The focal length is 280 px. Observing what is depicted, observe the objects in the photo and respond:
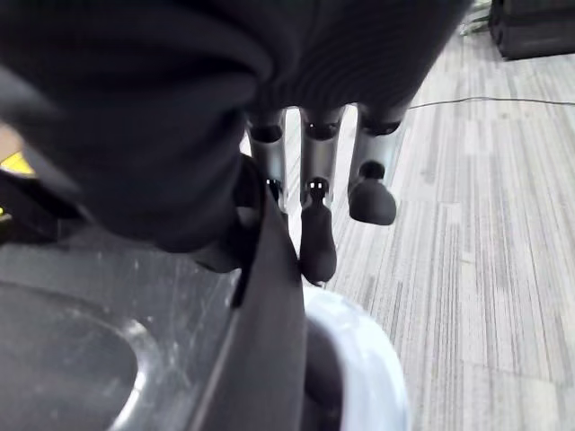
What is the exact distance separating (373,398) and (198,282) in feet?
0.38

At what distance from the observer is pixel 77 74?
4.1cm

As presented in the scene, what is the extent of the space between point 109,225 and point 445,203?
89.9cm

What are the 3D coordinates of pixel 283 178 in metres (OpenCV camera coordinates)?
(0.005, -0.024, 0.131)

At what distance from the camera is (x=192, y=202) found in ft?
0.22

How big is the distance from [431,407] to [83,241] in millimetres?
616

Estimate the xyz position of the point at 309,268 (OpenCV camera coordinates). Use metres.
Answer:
(0.016, 0.017, 0.127)

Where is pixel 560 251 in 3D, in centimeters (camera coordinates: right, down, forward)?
(65.4, 5.1, 63.9)

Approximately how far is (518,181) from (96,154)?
103.0cm

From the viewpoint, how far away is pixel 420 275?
0.69 meters

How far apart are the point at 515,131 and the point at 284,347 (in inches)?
45.36

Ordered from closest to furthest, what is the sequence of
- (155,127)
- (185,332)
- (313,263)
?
(155,127), (313,263), (185,332)

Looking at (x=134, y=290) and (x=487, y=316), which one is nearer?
(x=134, y=290)

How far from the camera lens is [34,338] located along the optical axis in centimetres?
22.1

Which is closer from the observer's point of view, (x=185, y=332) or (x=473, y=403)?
(x=185, y=332)

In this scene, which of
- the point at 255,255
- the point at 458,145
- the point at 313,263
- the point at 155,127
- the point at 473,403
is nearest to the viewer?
the point at 155,127

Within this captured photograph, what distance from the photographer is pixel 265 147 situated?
0.11 metres

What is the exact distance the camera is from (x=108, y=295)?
0.18 m

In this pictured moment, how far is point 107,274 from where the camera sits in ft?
0.60

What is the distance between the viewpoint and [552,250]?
64.6 centimetres

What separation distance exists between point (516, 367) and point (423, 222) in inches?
14.79

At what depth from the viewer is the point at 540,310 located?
57.3 centimetres
